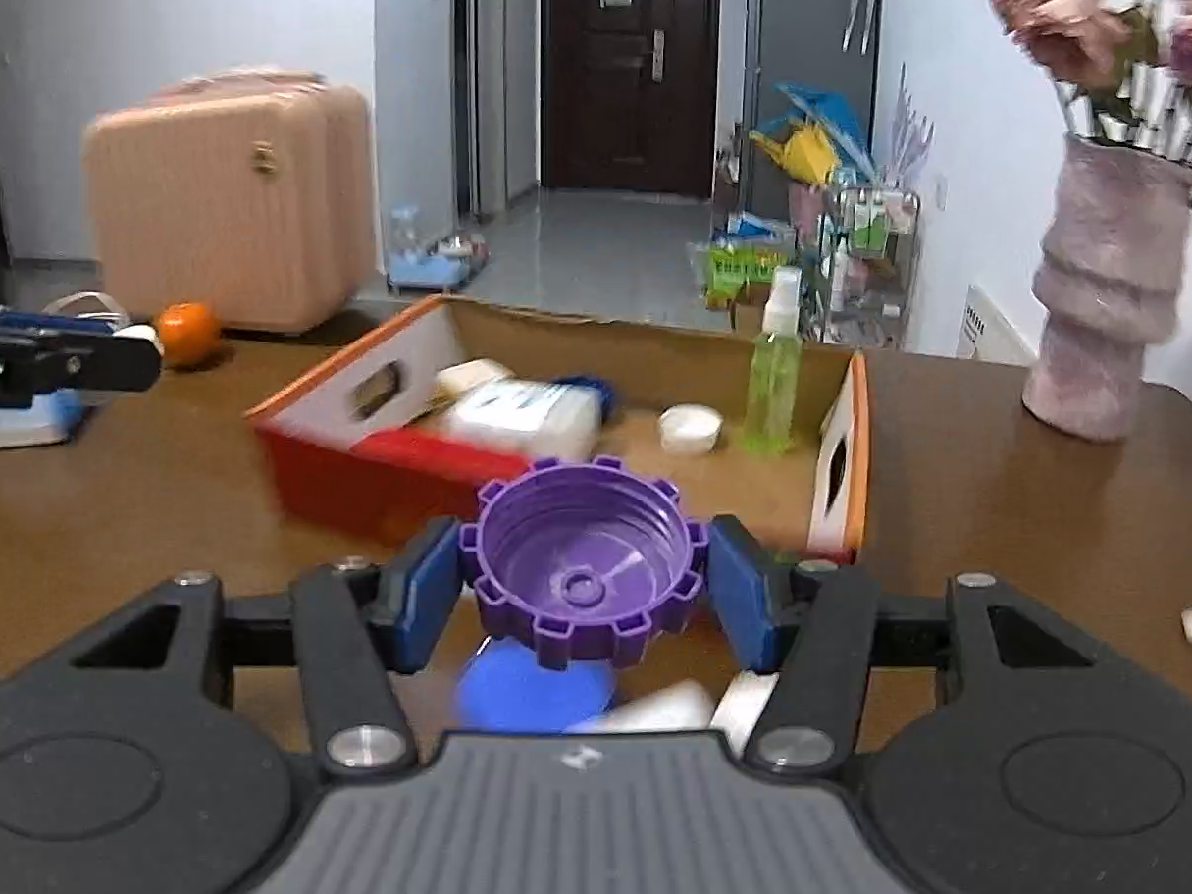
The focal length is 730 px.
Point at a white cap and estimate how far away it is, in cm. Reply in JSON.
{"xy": [781, 319], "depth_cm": 46.1}
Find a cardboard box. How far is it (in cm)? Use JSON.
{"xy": [384, 394], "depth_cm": 50.0}
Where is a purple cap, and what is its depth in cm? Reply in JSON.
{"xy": [585, 562], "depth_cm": 15.1}
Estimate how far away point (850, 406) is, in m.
0.432
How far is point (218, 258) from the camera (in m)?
0.640
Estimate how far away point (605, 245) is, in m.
3.771
